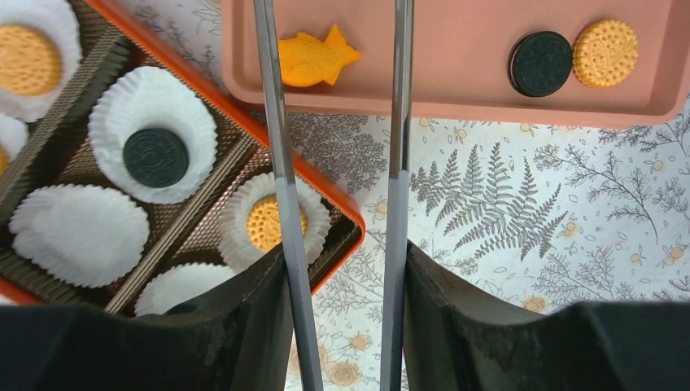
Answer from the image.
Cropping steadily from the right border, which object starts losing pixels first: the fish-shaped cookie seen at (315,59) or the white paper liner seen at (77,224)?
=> the fish-shaped cookie
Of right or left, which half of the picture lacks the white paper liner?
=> right
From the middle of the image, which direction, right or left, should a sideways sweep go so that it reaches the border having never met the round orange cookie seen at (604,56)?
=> left
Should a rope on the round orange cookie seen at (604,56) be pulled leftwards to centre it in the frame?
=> yes
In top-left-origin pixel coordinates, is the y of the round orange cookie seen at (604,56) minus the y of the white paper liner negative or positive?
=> negative
